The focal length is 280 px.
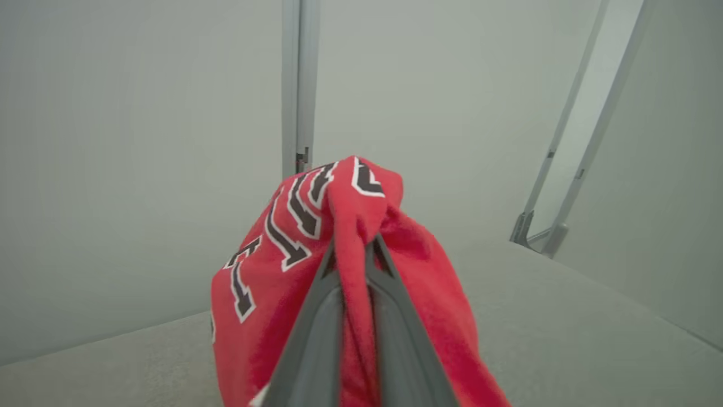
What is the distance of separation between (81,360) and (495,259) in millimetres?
628

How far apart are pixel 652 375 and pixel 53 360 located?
27.10 inches

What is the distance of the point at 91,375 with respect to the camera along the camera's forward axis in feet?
0.755

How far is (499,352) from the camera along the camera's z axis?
33.1 centimetres

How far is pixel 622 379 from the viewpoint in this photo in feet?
1.084

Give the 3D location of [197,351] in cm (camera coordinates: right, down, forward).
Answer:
(-15.7, 15.2, 26.8)

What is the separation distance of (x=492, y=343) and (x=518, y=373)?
1.64 inches

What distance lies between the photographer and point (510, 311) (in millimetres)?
416

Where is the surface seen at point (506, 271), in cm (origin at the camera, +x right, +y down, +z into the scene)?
(28.4, 14.4, 53.1)

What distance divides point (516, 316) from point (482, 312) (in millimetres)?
58

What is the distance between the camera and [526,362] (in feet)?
1.063

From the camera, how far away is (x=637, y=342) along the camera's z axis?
0.395m

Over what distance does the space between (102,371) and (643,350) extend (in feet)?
2.188

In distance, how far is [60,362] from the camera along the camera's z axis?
9.36 inches

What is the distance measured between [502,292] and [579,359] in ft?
0.430

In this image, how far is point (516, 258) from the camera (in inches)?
22.11

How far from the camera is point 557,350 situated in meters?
0.356

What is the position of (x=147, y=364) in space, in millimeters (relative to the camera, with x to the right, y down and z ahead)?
(-194, 155, 247)
